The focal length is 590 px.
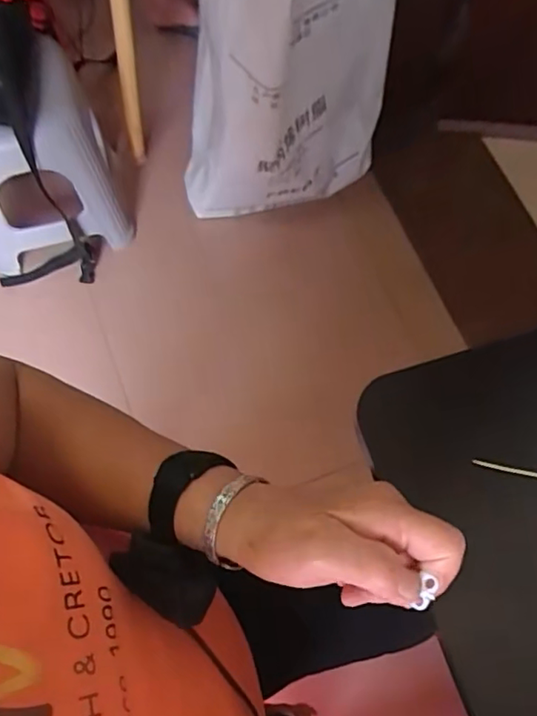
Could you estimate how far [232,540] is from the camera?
0.29m

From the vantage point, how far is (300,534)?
0.27 metres

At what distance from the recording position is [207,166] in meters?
1.33

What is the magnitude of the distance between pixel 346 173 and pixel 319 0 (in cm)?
43.4

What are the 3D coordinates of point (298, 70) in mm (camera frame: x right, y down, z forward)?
(51, -473, 1135)

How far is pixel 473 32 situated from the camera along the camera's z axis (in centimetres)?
150.8

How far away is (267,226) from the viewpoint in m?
1.41

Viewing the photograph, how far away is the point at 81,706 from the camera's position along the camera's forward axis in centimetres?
22.7

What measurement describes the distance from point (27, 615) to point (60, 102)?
3.894ft

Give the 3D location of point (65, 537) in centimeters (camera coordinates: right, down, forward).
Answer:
(-9.9, 8.8, 27.2)

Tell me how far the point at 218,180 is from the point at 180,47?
58.5 cm

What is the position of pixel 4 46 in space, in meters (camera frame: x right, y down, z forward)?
(-0.441, -0.496, 1.100)

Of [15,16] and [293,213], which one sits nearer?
[15,16]

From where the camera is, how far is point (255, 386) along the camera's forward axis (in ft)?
4.50

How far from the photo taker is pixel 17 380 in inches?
14.73

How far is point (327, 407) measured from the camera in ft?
4.41

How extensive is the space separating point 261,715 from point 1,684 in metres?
0.24

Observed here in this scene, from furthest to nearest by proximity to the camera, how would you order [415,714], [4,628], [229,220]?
[229,220] → [415,714] → [4,628]

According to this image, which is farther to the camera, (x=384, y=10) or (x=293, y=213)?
(x=293, y=213)

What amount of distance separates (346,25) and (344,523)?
1.05 metres

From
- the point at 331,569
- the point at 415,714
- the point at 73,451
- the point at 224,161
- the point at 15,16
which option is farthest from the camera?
the point at 224,161

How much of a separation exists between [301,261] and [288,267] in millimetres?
30

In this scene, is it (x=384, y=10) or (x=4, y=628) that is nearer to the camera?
(x=4, y=628)
